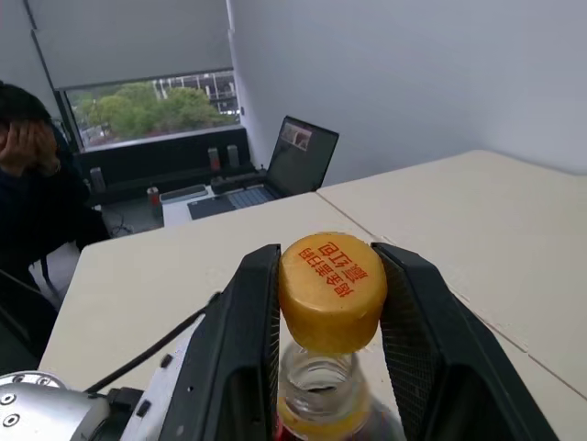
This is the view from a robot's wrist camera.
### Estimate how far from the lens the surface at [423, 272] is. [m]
The depth is 0.080 meters.

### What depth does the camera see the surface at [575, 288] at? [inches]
13.6 inches, roughly.

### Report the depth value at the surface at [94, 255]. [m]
0.514 meters or so.

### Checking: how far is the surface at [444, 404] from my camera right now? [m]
0.064 meters, roughly.

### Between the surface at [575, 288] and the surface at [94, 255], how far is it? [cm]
Around 58.5 centimeters, point to point.

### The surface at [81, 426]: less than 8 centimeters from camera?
No

